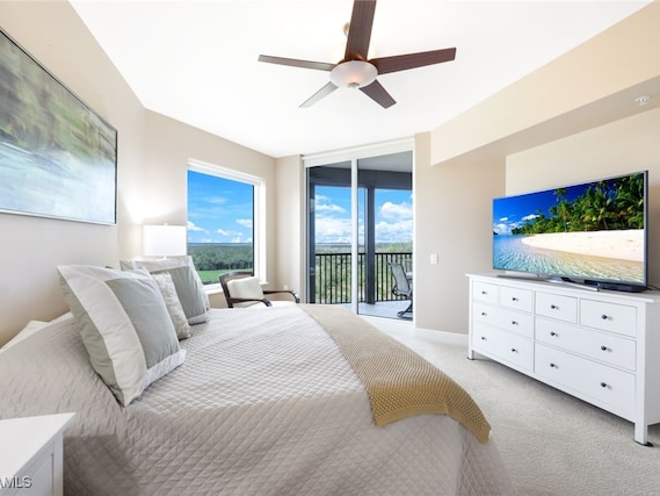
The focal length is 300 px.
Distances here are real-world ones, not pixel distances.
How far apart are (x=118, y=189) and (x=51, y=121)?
3.23 ft

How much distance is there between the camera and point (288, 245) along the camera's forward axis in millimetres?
4727

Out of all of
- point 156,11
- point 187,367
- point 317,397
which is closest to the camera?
point 317,397

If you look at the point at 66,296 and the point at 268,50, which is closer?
the point at 66,296

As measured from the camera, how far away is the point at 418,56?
176cm

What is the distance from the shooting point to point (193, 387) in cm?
111

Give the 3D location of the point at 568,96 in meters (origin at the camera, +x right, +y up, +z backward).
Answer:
(1.67, 1.06, -2.17)

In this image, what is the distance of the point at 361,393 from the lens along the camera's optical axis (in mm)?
1092

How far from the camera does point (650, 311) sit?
185 centimetres

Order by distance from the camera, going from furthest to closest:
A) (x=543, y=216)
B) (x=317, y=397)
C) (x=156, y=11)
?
(x=543, y=216) > (x=156, y=11) > (x=317, y=397)

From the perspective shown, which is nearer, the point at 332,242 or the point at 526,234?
the point at 526,234

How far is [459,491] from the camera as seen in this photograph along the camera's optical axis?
109 centimetres

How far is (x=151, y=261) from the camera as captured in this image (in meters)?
2.06

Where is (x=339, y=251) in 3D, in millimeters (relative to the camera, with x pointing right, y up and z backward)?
(134, -51, -4583)

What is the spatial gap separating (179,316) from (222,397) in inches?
31.6

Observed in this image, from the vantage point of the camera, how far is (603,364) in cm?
205

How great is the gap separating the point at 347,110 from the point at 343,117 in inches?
7.0

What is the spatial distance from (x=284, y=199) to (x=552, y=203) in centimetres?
339

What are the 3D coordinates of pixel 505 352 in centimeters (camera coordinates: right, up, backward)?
(159, -95, -281)

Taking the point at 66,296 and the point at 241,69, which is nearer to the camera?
the point at 66,296

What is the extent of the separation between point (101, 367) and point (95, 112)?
68.4 inches

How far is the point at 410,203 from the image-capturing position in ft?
13.6

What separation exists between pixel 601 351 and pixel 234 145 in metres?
4.23
